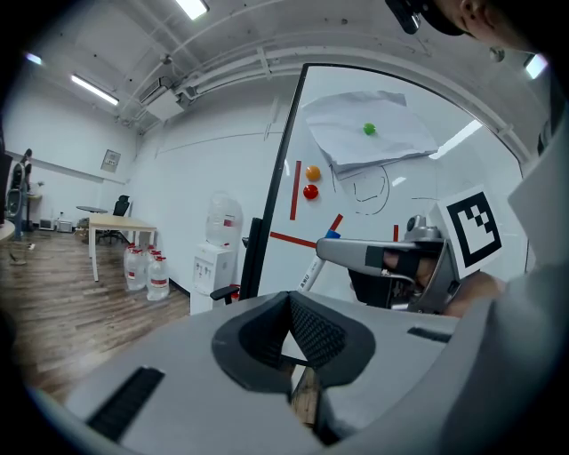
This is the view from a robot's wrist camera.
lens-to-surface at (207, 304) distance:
102.6cm
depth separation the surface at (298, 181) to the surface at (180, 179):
136.3cm
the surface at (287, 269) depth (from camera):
26.5cm
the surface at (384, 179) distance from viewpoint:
23.2cm
